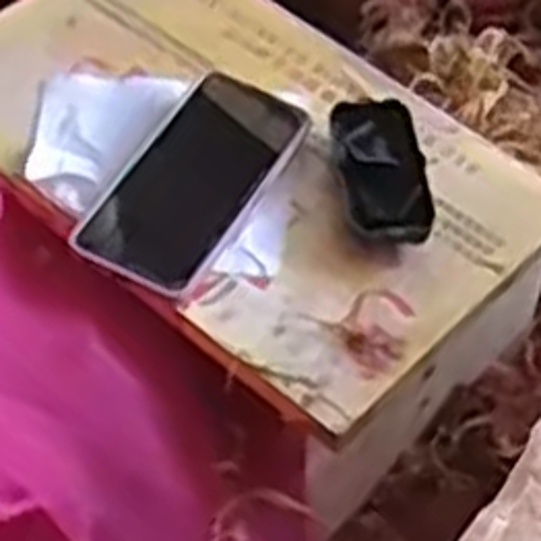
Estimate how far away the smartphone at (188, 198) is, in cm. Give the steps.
Edges: (268, 92), (121, 275)
Physical span parallel to the image plane ≈ 13.9 cm
Span in the image = √((268 - 121)² + (275 - 92)²) = 235 px
Focal length ≈ 1370 px
Depth = focal length × physical span / span in the image = 1370 × 13.9 / 235 = 81.0 cm
